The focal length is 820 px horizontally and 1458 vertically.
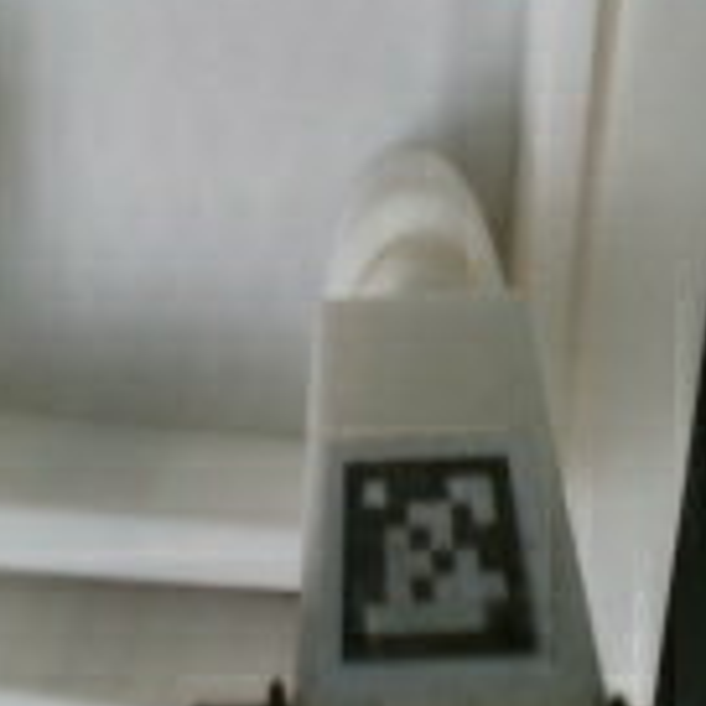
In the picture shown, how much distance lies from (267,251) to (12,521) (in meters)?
0.053

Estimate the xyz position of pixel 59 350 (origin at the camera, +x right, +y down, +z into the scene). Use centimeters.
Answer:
(-5.8, 0.0, 16.5)

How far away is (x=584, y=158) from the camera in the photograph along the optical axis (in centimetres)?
13.1

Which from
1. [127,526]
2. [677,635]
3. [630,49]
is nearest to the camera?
[630,49]

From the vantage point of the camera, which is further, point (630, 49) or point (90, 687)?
point (90, 687)

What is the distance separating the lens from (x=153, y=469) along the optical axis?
0.520 ft

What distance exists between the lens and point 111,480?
0.155 m

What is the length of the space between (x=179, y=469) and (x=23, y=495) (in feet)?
0.089

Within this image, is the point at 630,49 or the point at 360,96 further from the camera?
the point at 360,96

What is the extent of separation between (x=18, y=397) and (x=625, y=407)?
0.383ft

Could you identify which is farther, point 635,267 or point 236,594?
point 236,594

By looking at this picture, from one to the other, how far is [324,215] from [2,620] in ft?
0.240

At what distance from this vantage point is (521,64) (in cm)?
15.4

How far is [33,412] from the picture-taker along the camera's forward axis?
0.168 metres

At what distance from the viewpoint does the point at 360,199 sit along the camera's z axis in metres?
0.151

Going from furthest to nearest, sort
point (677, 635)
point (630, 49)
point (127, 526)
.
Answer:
1. point (677, 635)
2. point (127, 526)
3. point (630, 49)

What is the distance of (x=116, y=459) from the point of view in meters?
0.160

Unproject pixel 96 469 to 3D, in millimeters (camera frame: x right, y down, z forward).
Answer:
(-48, 12, 157)

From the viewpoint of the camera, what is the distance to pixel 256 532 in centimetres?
14.9

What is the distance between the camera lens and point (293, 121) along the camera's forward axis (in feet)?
0.513

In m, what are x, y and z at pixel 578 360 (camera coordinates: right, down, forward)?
(0.038, 0.001, 0.137)

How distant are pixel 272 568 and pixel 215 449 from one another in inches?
0.86
